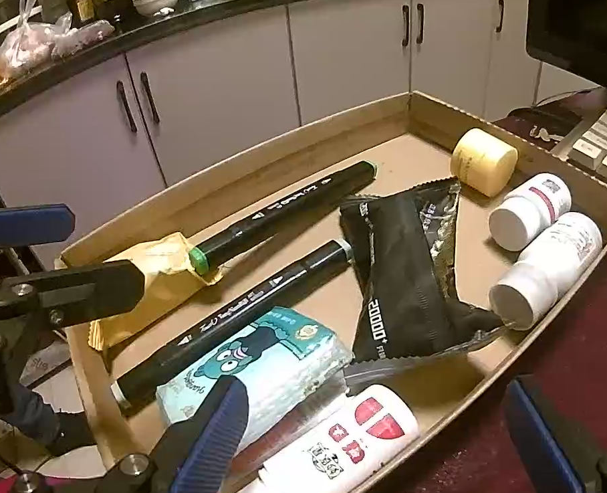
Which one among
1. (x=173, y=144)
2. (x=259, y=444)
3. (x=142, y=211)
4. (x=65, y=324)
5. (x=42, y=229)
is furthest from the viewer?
(x=173, y=144)

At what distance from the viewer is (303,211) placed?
25.4 centimetres

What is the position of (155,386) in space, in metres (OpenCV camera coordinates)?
(-0.074, 0.065, 0.183)

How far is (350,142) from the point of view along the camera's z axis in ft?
1.04

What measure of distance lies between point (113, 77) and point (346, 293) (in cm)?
80.6

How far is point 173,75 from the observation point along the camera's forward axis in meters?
0.84

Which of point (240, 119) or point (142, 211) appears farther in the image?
point (240, 119)

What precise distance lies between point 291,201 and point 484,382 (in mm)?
156

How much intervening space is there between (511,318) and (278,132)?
962 mm

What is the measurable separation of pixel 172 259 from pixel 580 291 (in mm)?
239

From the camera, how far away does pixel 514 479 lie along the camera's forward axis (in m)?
0.14

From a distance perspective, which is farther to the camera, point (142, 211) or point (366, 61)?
point (366, 61)

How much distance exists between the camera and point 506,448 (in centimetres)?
15.1

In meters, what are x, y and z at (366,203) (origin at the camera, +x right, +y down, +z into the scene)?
(0.035, -0.024, 0.228)

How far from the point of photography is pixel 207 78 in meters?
0.89

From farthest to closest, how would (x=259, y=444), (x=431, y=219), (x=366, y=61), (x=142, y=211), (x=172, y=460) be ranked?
(x=366, y=61) > (x=142, y=211) > (x=431, y=219) > (x=259, y=444) > (x=172, y=460)

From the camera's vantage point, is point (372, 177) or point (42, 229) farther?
point (372, 177)

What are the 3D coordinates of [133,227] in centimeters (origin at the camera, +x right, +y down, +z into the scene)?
(-11.1, -1.3, 25.1)

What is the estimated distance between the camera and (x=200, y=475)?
0.263 feet

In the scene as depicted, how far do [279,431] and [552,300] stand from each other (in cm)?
14.1

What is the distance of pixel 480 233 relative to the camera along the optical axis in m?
0.25

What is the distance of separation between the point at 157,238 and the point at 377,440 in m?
0.19

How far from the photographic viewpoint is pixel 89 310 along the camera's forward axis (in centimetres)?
12.1
